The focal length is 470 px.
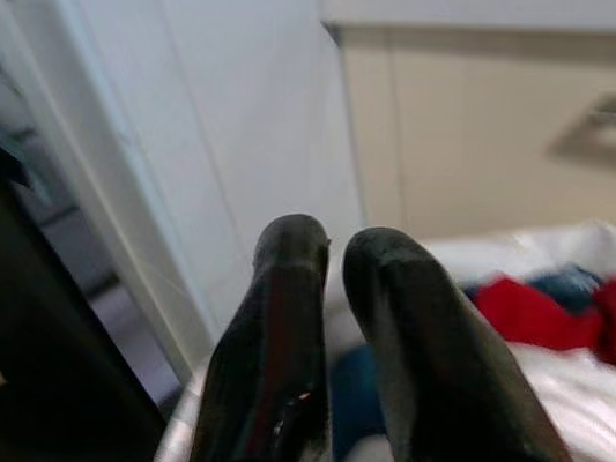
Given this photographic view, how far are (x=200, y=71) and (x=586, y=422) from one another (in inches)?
13.59

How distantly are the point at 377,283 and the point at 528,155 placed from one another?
0.325 m

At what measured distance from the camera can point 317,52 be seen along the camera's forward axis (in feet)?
1.484

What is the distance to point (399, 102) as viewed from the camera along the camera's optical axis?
0.424 meters

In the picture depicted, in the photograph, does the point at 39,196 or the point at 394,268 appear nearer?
the point at 394,268

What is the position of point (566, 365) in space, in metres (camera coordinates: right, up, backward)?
(0.098, -0.051, -0.180)

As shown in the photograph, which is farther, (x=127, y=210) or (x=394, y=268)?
(x=127, y=210)

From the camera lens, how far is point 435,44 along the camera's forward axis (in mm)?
367

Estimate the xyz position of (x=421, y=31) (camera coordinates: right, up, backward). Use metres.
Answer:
(0.091, 0.161, -0.370)

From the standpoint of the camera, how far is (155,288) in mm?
524

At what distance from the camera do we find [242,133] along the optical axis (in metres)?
0.427

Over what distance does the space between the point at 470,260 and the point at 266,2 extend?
0.274 metres

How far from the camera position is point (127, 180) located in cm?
38.9

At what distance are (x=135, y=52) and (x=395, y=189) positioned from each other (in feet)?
0.920

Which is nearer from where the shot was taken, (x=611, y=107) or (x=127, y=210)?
(x=611, y=107)

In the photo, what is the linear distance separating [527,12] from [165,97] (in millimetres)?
267

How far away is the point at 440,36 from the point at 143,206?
0.280 meters

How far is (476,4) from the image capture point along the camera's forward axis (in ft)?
1.037

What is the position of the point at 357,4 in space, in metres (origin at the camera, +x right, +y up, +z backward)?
(0.042, 0.192, -0.387)

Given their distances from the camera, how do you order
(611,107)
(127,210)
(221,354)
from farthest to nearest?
1. (127,210)
2. (611,107)
3. (221,354)

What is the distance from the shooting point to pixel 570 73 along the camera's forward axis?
0.999 ft

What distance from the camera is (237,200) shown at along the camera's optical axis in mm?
452

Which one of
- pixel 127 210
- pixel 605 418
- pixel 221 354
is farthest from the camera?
pixel 127 210
